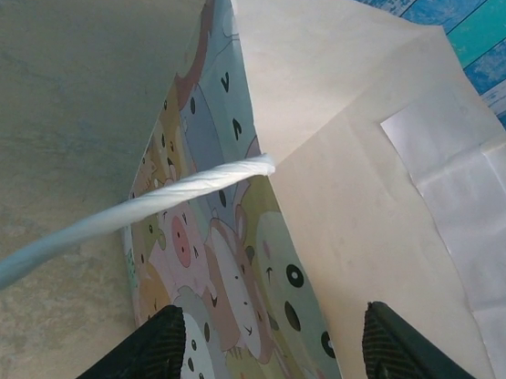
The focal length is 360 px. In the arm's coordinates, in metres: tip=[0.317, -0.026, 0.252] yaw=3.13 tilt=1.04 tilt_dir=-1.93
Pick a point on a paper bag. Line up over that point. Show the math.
Paper bag: at (297, 70)
Going straight down, the gripper lands at: (123, 360)
Gap right in the image ≈ 0.021 m
Gap up in the image ≈ 0.115 m
Image right, in the arm's axes = (cos(yaw), sin(yaw)) = (cos(3.13), sin(3.13)) = (-1.000, 0.012)
Image up, in the arm's axes = (-sin(yaw), cos(yaw)) = (-0.012, -1.000)
Move = gap right * image right + gap up * image up = 0.021 * (-1.000, 0.012) + 0.115 * (-0.012, -1.000) = (-0.022, -0.115) m
New position = tip + move = (0.317, -0.026) + (-0.022, -0.115) = (0.295, -0.141) m
Distance to move = sqrt((-0.022)^2 + (-0.115)^2) = 0.117 m
Lined up to begin with (within 0.02 m)? 0.117 >= 0.02, so no
